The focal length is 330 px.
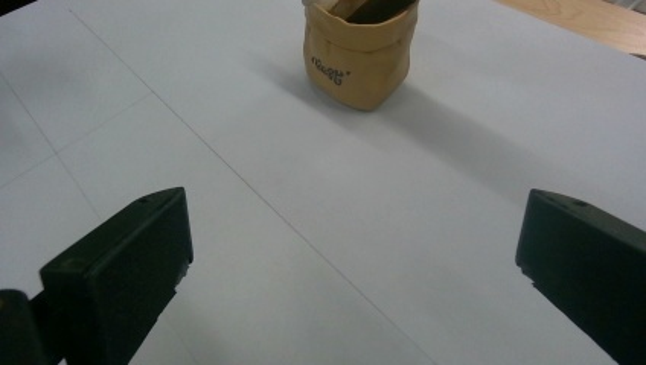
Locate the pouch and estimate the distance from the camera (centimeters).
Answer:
[358,57], 22.0 centimeters

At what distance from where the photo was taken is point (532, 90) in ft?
0.866

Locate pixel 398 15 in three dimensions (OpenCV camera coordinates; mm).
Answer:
(47, -104, 203)

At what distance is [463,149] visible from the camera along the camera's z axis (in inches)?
9.44

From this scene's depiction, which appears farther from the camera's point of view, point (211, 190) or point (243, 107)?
point (243, 107)

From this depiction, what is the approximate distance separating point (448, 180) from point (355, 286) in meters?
0.098

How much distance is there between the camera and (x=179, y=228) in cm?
8.5

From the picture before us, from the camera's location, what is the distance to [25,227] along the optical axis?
23.6 centimetres

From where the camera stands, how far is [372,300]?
0.629ft

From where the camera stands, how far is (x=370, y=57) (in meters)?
0.219

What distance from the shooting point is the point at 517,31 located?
301 millimetres

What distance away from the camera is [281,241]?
21.6 centimetres

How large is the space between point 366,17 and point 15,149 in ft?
0.998

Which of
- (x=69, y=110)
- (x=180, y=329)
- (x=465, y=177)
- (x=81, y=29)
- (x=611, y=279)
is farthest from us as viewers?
(x=81, y=29)

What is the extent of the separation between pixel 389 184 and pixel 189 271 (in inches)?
5.65

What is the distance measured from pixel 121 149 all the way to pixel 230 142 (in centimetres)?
9.1

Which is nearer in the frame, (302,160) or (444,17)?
(302,160)

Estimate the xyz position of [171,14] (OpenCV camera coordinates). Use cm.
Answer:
(-16.5, -18.6, 36.0)
